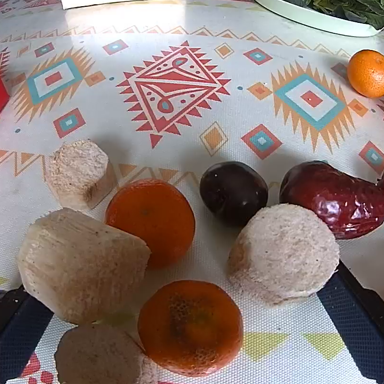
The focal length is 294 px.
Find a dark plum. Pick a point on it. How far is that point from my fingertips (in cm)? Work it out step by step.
Where the fingertips would meet: pixel (191, 248), depth ~ 13.1 cm
Dark plum: pixel (234, 192), depth ~ 11.1 cm
Forward = object depth - fingertip depth = 11.1 - 13.1 = -2.0 cm
Right of the fingertips ~ 1.6 cm
Down from the fingertips ~ -2.7 cm
Distance = sqrt(forward**2 + right**2 + down**2) = sqrt((-2.0)**2 + 1.6**2 + (-2.7)**2) = 3.7 cm
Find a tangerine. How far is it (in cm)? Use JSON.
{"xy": [191, 328], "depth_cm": 7.8}
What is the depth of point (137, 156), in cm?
14.8
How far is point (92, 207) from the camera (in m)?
0.128
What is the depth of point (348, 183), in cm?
10.6
